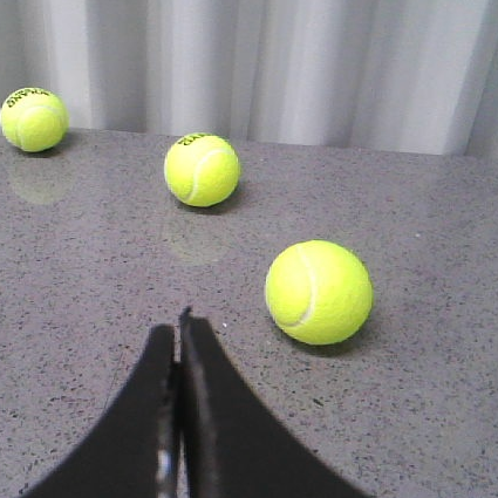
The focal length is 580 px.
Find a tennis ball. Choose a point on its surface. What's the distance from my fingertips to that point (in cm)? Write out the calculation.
Where the fingertips would meet: at (185, 365), depth ≈ 11.7 cm
Tennis ball: at (319, 287), depth ≈ 35.2 cm
Ahead = object depth − fingertip depth = 35.2 − 11.7 = 23.5 cm
Right of the fingertips ≈ 8.7 cm
Down from the fingertips ≈ 1.7 cm
Straight-line distance = √(ahead² + right² + down²) = √(23.5² + 8.7² + 1.7²) = 25.1 cm
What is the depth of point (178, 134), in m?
0.68
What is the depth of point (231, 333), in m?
0.39
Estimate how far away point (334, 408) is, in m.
0.34
